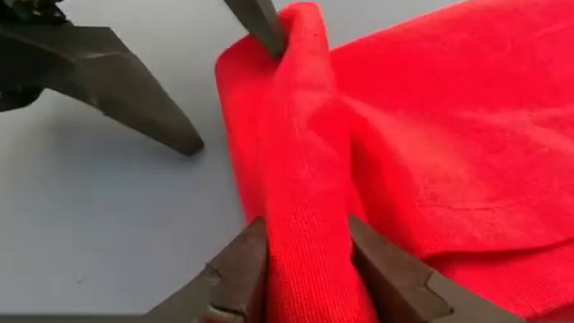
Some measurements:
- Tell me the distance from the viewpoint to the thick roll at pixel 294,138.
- 3.9 inches.
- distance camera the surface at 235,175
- 5.4 inches.
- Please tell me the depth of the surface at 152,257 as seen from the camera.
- 4.9 inches.
